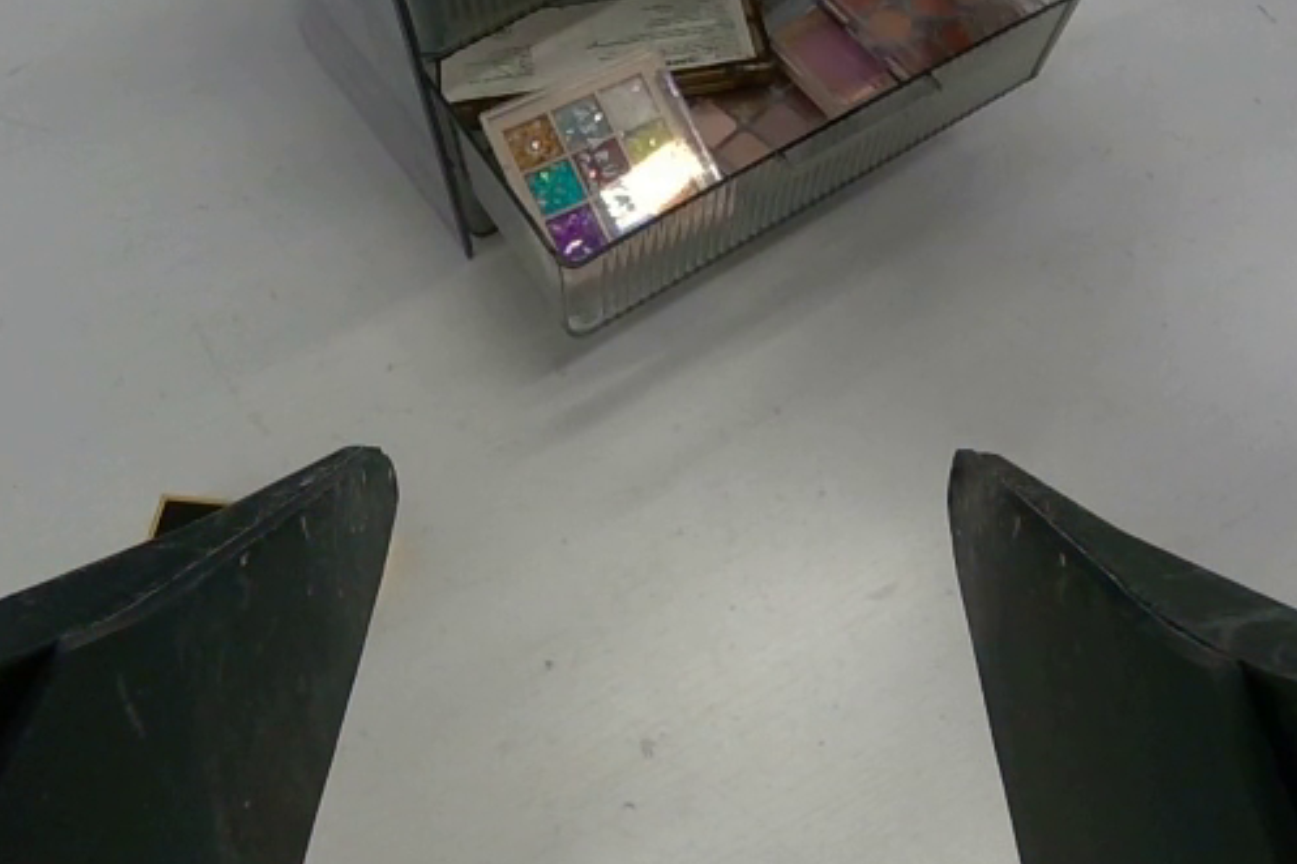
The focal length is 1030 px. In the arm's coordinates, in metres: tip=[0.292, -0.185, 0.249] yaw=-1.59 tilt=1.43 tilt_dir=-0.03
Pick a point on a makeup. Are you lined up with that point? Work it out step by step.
Makeup: at (598, 152)
Going straight down, the gripper lands at: (650, 762)
Gap right in the picture ≈ -0.026 m
Gap up in the picture ≈ 0.195 m
Picture right, in the arm's axes = (cos(yaw), sin(yaw)) = (cos(-1.59), sin(-1.59)) = (-0.019, -1.000)
Picture up, in the arm's axes = (-sin(yaw), cos(yaw)) = (1.000, -0.019)
Move = gap right × picture right + gap up × picture up = -0.026 × (-0.019, -1.000) + 0.195 × (1.000, -0.019) = (0.195, 0.022) m
New position = tip + move = (0.292, -0.185) + (0.195, 0.022) = (0.487, -0.163) m
Length of the move = √(0.195² + 0.022²) = 0.196 m
Lined up (within 0.02 m)? 0.196 ≥ 0.02, so no
